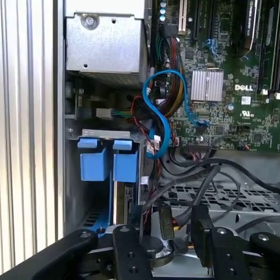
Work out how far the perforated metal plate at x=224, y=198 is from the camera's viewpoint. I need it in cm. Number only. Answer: 31.0
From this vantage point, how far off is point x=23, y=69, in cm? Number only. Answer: 37.0
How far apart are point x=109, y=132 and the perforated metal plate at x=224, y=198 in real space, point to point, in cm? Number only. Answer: 19.4
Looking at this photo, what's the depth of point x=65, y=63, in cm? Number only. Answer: 20.1
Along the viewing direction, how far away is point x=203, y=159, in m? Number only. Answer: 0.338
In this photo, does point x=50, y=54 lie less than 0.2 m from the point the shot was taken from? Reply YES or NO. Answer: NO.
